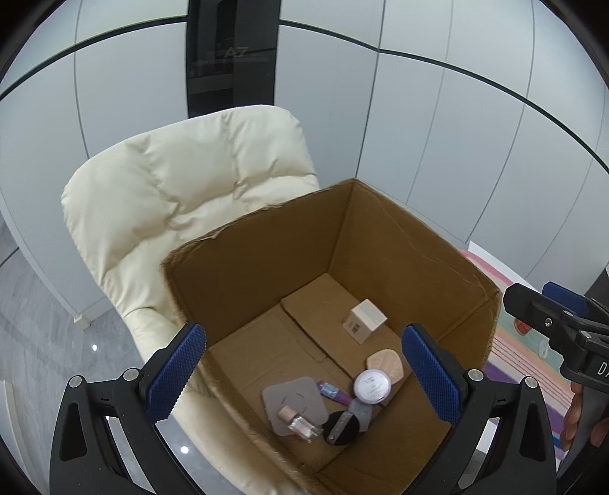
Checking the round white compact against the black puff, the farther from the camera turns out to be the round white compact.
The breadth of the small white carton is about 67 mm.
